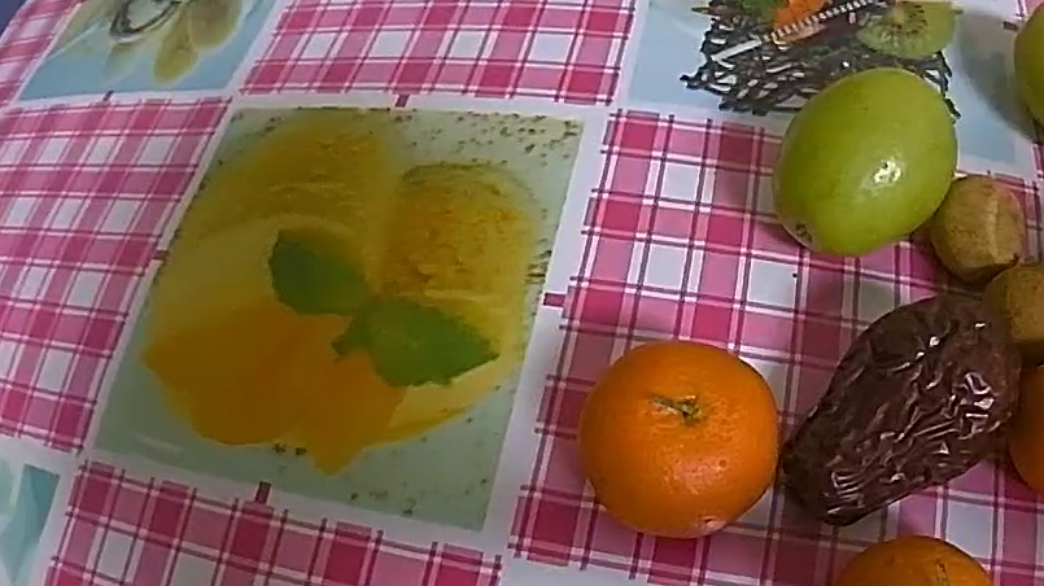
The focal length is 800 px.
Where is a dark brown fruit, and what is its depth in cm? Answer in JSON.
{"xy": [916, 405], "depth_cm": 14.6}
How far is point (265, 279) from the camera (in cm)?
20.2
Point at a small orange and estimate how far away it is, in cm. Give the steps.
Location: (678, 423)
Edge pixels: (579, 438), (777, 438)
Apparent span = 777 - 579 = 198 px
Real span ≈ 3.8 cm
Distance from the camera = focal length · real span / apparent span = 800 · 3.8 / 198 = 15.4 cm
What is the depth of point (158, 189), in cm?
21.9
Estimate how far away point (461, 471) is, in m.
0.18
